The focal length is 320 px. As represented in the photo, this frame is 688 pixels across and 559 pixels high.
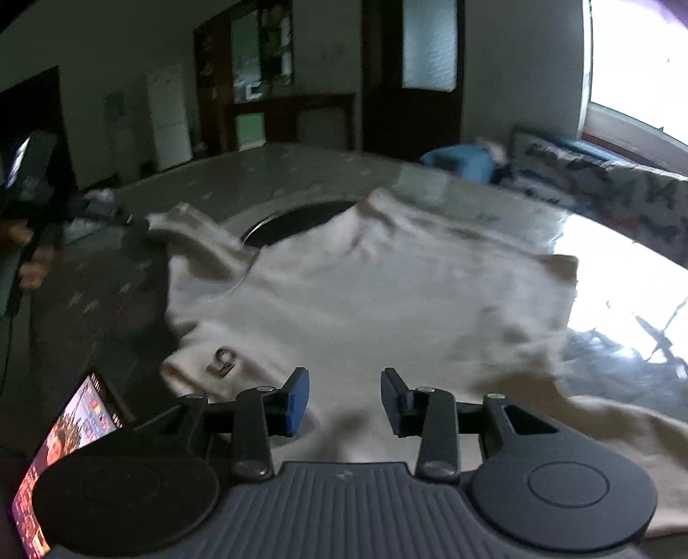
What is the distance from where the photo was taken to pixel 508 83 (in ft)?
4.744

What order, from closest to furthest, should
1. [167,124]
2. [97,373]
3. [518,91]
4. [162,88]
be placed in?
[97,373] < [518,91] < [162,88] < [167,124]

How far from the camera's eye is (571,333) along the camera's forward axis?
21.4 centimetres

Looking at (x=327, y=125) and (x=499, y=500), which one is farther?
(x=327, y=125)

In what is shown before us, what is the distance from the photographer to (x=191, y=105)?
11.818 feet

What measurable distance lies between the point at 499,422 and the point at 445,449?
0.019m

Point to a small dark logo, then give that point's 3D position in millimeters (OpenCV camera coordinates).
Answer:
(222,361), at (-73, 37, 178)

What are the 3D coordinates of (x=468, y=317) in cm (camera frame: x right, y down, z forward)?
(9.3, 1.4, 22.8)

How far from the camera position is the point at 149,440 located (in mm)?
58

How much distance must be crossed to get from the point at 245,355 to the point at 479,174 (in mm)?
1466

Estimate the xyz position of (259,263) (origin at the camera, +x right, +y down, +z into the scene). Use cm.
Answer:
(-7.6, -3.2, 27.8)

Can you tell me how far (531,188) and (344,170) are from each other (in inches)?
49.42

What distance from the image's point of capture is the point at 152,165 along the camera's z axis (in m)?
3.616

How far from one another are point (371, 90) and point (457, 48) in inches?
33.14

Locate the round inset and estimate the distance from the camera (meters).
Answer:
(297, 219), 0.390 meters

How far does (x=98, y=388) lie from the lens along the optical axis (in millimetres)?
155

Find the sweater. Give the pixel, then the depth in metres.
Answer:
(366, 293), 0.259 metres

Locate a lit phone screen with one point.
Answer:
(65, 452)

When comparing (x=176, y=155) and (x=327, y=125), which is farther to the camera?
(x=176, y=155)

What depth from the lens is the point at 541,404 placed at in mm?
147

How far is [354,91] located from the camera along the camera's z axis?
7.248 ft
